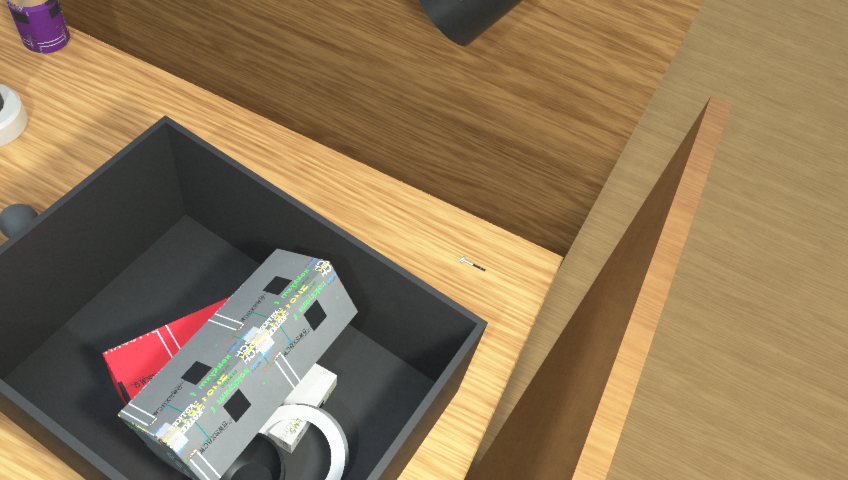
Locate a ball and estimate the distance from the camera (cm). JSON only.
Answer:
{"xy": [15, 218], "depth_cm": 85.5}

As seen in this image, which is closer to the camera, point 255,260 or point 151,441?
point 151,441

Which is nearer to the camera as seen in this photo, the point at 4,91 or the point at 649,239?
the point at 649,239

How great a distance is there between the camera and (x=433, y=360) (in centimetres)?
81.9

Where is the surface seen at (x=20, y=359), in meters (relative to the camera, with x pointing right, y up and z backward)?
(-0.423, -0.125, -0.800)

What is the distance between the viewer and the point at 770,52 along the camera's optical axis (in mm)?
2542

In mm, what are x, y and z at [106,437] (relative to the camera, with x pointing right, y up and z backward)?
(-322, -200, -775)

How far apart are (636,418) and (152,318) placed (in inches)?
48.97

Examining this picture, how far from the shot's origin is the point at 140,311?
2.805 feet

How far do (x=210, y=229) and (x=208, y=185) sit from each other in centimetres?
9.6

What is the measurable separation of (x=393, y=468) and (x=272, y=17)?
68.5cm

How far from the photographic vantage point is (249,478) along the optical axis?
734mm

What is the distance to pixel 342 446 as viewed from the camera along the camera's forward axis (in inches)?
29.24

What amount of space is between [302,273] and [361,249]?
2.67 inches

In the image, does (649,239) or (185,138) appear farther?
(185,138)

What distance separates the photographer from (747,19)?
262.2 cm

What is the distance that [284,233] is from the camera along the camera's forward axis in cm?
81.4

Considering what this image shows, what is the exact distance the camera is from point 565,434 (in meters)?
0.616
